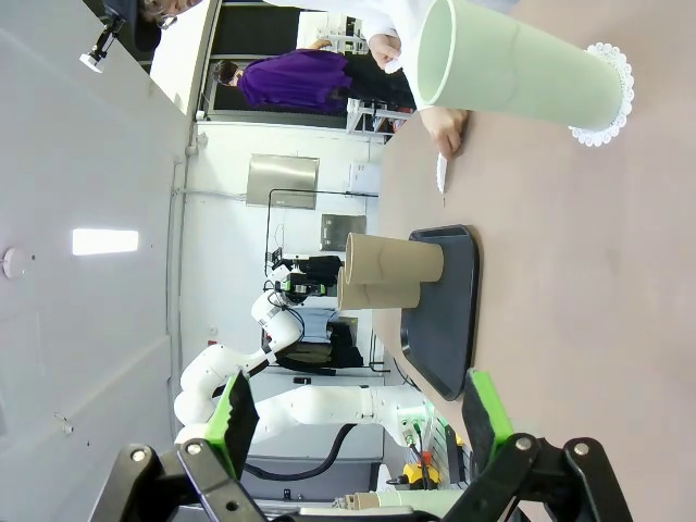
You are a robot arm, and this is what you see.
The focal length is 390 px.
<question>So how far away from us is point 389,443 in this picture?</question>
<answer>13.9 ft</answer>
<question>So how far away from us is point 204,125 in this picture?</question>
<answer>13.9 ft</answer>
<question>So how far away from us is point 41,154 in this picture?</question>
<answer>5.6 ft</answer>
<question>So how far away from us is point 62,317 in this picture?</question>
<answer>6.7 ft</answer>
<question>So how far away from us is point 320,460 in this picture?</question>
<answer>14.3 ft</answer>
<question>So how far away from us is point 568,213 in this picture?</question>
<answer>1.1 ft</answer>
<question>What depth does the camera see point 113,211 at?</question>
<answer>8.9 ft</answer>
<question>Q: distance between point 41,154 and point 204,125?</question>
<answer>8.9 ft</answer>
